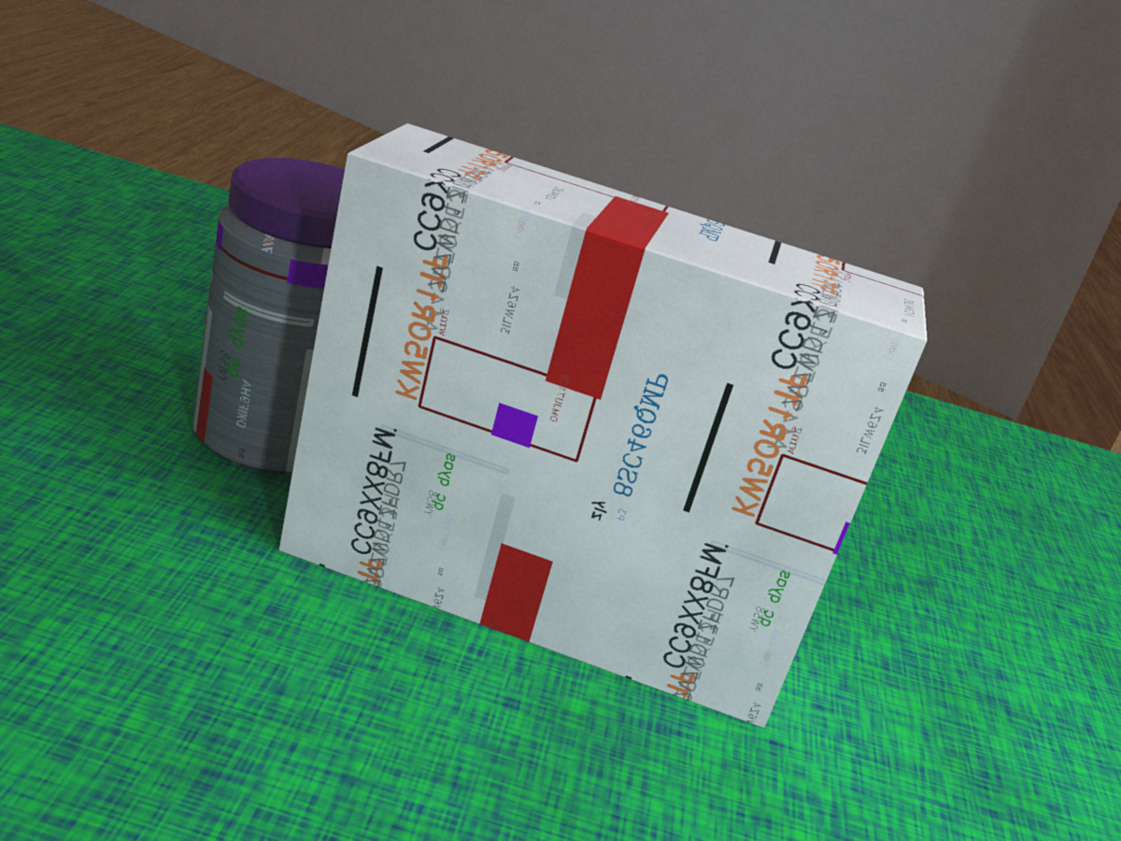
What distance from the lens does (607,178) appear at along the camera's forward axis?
382.8 centimetres

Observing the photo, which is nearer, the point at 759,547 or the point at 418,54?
the point at 759,547

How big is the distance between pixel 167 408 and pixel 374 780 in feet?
0.79

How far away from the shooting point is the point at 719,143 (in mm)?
3596

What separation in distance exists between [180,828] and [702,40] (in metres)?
3.44

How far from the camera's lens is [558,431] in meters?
0.44

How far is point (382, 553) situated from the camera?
476 mm

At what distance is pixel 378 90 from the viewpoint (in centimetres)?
421.8

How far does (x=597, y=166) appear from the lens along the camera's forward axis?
151.02 inches

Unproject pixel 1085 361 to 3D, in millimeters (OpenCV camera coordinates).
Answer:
(815, -92, 1910)

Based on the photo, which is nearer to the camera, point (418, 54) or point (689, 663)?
point (689, 663)

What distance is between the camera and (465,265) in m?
0.42

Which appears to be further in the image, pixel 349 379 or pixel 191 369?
pixel 191 369

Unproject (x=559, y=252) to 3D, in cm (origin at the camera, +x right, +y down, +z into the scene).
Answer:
(0.0, -5.6, 41.1)

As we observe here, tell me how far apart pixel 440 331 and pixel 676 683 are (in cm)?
16.1

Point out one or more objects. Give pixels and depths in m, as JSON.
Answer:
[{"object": "jar", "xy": [265, 310], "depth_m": 0.494}]

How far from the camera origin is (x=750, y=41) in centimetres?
346.5

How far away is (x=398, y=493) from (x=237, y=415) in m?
0.10
